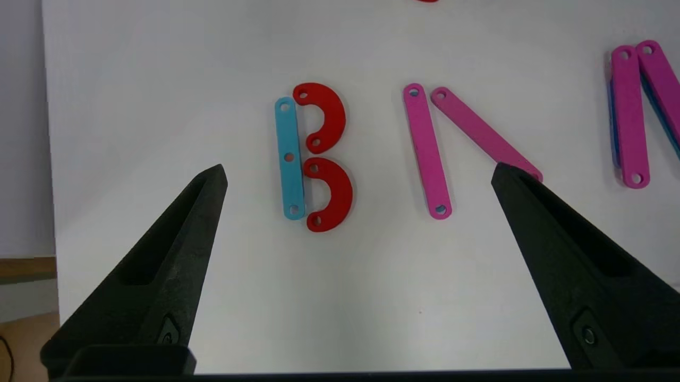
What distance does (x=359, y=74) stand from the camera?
34.4cm

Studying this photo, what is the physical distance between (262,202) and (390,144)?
13.7 cm

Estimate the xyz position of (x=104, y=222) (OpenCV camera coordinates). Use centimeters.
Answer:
(-24.6, 3.6, 36.0)

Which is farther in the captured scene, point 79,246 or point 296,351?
point 79,246

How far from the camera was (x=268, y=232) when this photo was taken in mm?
335

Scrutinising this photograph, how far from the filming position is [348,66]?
1.138 ft

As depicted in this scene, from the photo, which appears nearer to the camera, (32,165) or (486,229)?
(486,229)

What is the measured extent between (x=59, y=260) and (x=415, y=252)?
371 millimetres

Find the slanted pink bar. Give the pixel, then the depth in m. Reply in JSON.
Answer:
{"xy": [486, 133], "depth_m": 0.316}

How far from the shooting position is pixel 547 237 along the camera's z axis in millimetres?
91

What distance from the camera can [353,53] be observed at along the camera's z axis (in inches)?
13.70

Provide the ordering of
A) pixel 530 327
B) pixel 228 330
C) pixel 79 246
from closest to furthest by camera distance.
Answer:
pixel 530 327
pixel 228 330
pixel 79 246

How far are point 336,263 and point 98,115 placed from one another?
312mm

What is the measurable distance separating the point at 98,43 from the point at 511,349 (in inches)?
21.13

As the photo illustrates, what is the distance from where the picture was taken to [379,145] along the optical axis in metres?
0.332

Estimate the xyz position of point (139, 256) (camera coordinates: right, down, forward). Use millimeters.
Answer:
(-47, 16, 81)

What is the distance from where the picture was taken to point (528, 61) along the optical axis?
12.79 inches

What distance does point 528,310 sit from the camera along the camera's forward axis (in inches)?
11.71
